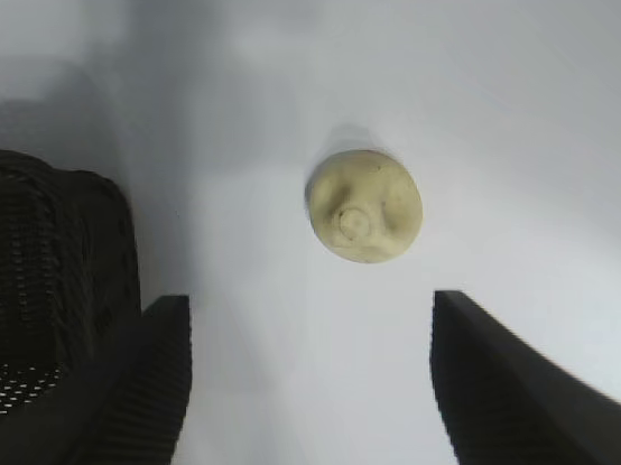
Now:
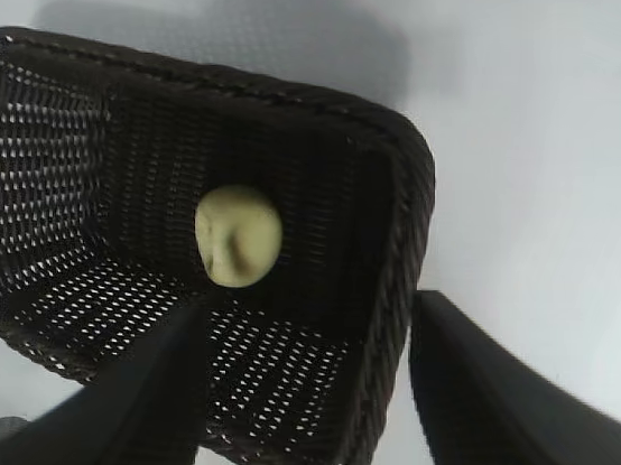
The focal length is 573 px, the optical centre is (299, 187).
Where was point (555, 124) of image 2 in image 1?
[229, 128]
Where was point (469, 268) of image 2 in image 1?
[197, 270]
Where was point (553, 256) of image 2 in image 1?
[257, 241]
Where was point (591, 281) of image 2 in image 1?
[291, 254]
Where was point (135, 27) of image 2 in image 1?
out of view
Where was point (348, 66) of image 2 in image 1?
[49, 114]
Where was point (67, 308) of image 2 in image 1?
out of view
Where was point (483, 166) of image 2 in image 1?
[184, 177]
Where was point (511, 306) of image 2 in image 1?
[238, 294]
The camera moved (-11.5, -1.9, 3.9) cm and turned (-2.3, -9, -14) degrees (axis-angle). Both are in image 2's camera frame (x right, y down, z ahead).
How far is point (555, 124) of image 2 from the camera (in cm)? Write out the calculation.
Same point in image 1: (229, 128)
Lens distortion: small
Corrected for the turn = (229, 128) rotated by (2.3, 9, 14) degrees = (337, 101)
Parallax in x = 337 - 555 = -218 px
Pixels from centre = 337 - 299 = 38 px
Depth = (focal length * move right - pixels from centre * move ahead) / parallax = (573 * (-11.5) - 38 * 3.9) / (-218) = (-6589.5 - 148.2) / (-218) = -6737.7 / (-218) = 30.9 cm
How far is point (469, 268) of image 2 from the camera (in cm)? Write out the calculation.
Same point in image 1: (197, 270)
Lens distortion: small
Corrected for the turn = (197, 270) rotated by (2.3, 9, 14) degrees = (274, 230)
Parallax in x = 274 - 469 = -195 px
Pixels from centre = 274 - 299 = -25 px
Depth = (focal length * move right - pixels from centre * move ahead) / parallax = (573 * (-11.5) - (-25) * 3.9) / (-195) = (-6589.5 - (-97.5)) / (-195) = -6492 / (-195) = 33.3 cm
